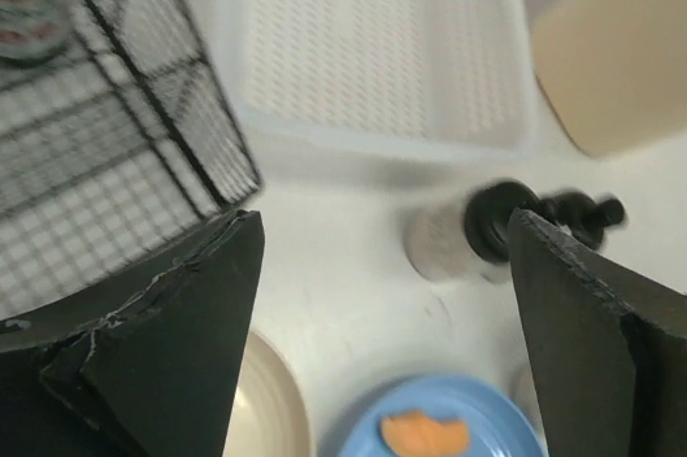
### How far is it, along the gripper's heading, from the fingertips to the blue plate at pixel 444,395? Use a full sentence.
Along the tool axis, the blue plate at pixel 444,395 sits beyond the tool tip by 60 millimeters.

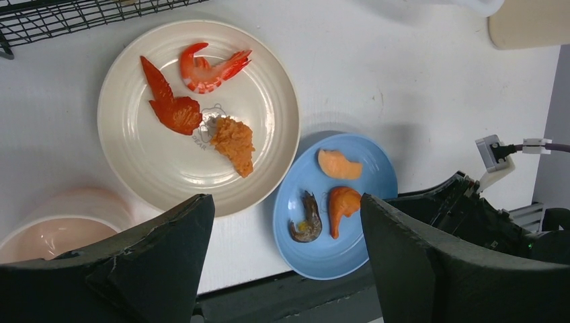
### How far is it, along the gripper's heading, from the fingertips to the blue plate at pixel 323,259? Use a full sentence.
Along the tool axis, the blue plate at pixel 323,259 sits beyond the tool tip by 78 millimeters.

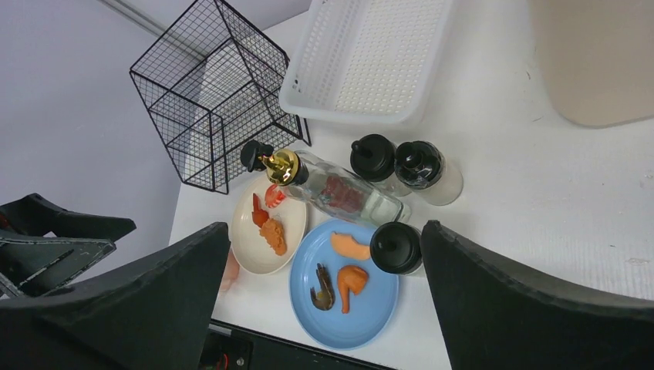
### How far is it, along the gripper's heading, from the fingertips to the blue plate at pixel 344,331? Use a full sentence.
Along the tool axis, the blue plate at pixel 344,331 sits beyond the tool tip by 74 millimeters.

